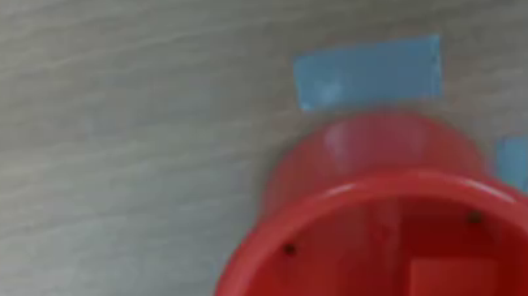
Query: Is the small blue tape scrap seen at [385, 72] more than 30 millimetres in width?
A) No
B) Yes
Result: A
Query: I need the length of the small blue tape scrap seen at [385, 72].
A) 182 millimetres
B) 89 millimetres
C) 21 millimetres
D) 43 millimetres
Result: D
